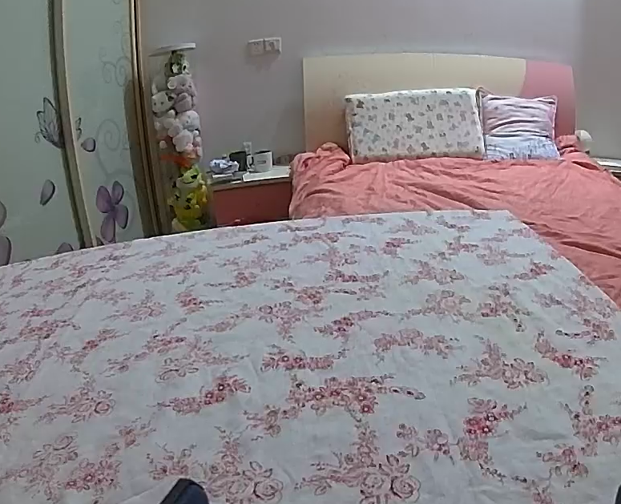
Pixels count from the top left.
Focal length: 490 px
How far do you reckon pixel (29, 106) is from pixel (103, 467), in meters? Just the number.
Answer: 1.608
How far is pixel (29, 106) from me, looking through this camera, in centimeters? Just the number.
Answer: 146.5
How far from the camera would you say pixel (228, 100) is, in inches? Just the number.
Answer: 98.8
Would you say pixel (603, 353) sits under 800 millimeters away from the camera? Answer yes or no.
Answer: Yes
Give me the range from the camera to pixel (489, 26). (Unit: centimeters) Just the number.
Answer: 236.4
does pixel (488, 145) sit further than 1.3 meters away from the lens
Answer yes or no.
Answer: Yes
